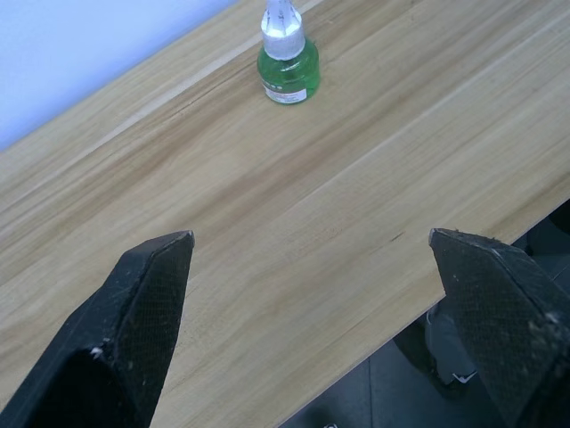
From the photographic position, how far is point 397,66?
0.254m

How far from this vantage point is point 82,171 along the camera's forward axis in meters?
0.264

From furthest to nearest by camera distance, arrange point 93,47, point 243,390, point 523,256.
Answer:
point 93,47 → point 243,390 → point 523,256

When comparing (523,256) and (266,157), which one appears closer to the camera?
(523,256)

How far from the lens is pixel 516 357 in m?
0.065

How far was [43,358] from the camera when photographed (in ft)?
0.190

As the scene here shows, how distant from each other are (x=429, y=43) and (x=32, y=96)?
0.972 ft

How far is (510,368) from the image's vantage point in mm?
66

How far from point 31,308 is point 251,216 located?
15.9cm

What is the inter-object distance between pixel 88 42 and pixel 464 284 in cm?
29.1

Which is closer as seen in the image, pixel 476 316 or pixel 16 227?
pixel 476 316

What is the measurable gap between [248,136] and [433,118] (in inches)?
5.02

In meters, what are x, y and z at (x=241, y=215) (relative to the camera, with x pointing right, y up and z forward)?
(-0.026, -0.003, 0.235)

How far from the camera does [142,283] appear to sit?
0.068 metres

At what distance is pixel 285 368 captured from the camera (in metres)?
0.200

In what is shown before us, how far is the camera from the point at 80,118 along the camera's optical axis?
0.914 feet

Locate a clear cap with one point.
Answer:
(287, 55)

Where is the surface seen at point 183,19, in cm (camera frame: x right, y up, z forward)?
(-7.7, 15.2, 27.8)
